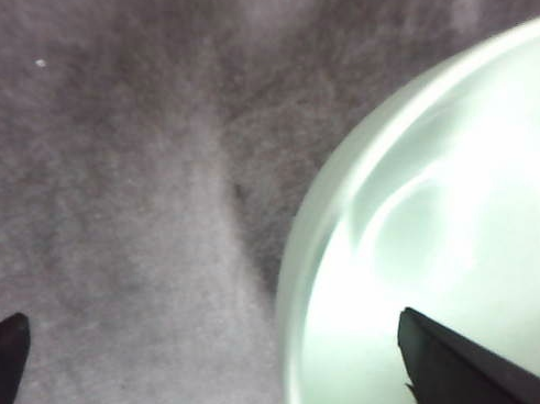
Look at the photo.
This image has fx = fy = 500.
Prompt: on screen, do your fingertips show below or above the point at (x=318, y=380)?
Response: Above

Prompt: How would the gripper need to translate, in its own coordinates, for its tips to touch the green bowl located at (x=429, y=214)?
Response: Right 0.063 m / up 0.015 m / forward 0.035 m

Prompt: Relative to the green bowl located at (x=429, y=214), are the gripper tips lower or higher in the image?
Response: Lower

